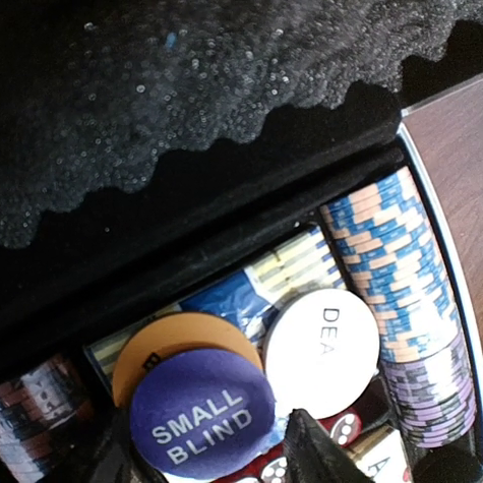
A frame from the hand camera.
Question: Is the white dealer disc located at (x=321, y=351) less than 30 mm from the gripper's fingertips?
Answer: nope

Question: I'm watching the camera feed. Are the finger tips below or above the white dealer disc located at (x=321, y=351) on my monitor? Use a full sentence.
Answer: The finger tips appear below the white dealer disc located at (x=321, y=351) in the image.

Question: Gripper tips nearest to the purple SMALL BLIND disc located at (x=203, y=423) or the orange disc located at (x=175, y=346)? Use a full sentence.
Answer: Out of the purple SMALL BLIND disc located at (x=203, y=423) and the orange disc located at (x=175, y=346), the TCP is closer to the purple SMALL BLIND disc.

